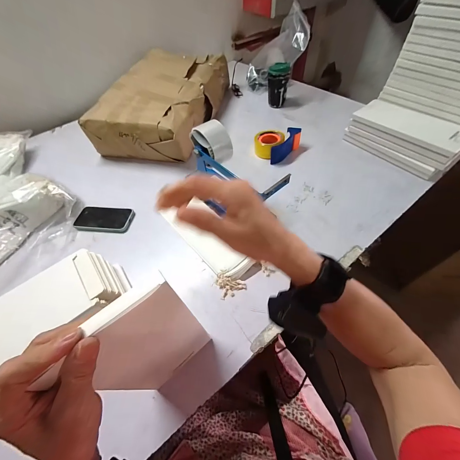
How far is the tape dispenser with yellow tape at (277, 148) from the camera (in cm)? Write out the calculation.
Opposite edges: (254, 144), (299, 144)
Actual size across the line of sight ≈ 14.8 cm
Size in the image = 299 − 254 = 45 px
Focal length ≈ 220 px
Depth = focal length × actual size / size in the image = 220 × 14.8 / 45 = 72.4 cm
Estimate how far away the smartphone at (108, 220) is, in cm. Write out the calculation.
Opposite edges: (76, 218), (132, 221)
Actual size across the line of sight ≈ 15.7 cm
Size in the image = √((132 − 76)² + (221 − 218)²) = 56 px
Depth = focal length × actual size / size in the image = 220 × 15.7 / 56 = 61.7 cm
